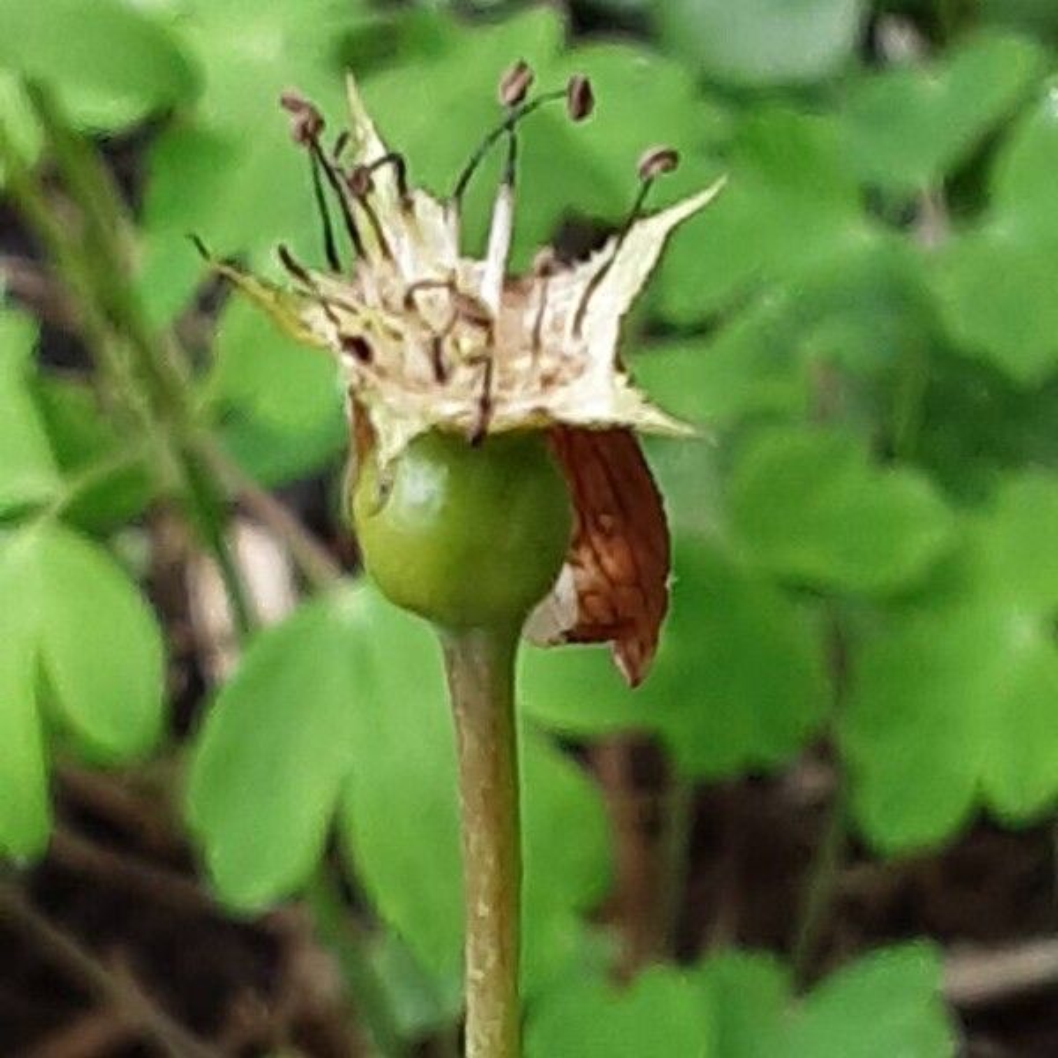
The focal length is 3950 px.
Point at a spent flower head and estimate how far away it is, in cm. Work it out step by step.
Location: (496, 348)
Edges: (295, 94), (665, 607)
Size in the image = √((665 - 295)² + (607 - 94)²) = 633 px
Physical size ≈ 2.0 cm
Depth = focal length × physical size / size in the image = 3950 × 2.0 / 633 = 12.5 cm
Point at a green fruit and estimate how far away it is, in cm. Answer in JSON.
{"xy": [466, 528], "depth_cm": 11.8}
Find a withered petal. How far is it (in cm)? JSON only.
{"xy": [609, 551], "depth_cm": 12.5}
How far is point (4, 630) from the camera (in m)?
0.17
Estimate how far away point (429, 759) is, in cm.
17.0
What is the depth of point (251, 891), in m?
0.17
